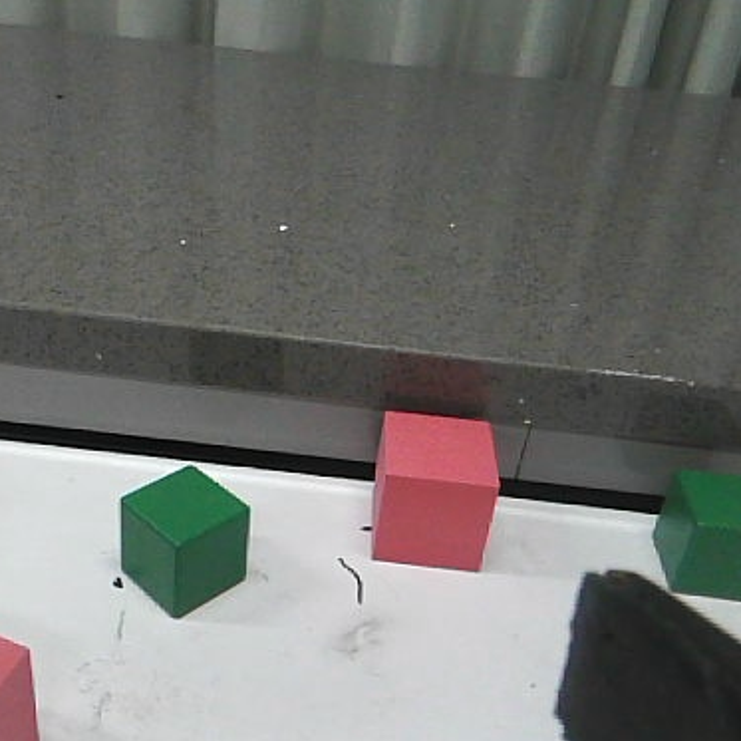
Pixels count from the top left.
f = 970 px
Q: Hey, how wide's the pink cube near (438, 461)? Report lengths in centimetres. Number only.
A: 6.1
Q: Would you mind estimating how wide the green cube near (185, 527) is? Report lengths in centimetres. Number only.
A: 7.3
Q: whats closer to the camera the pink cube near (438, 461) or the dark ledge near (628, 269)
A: pink cube
